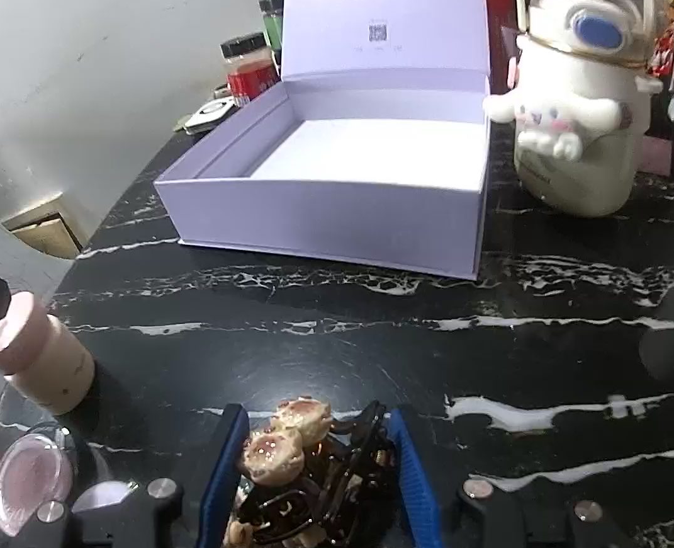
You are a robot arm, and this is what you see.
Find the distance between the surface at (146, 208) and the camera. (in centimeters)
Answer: 36.2
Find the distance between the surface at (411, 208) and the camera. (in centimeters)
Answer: 20.1
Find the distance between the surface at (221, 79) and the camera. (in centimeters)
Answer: 58.5
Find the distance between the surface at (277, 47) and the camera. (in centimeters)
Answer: 43.1
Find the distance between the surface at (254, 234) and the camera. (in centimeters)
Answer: 25.6
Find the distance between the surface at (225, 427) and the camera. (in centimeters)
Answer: 9.5
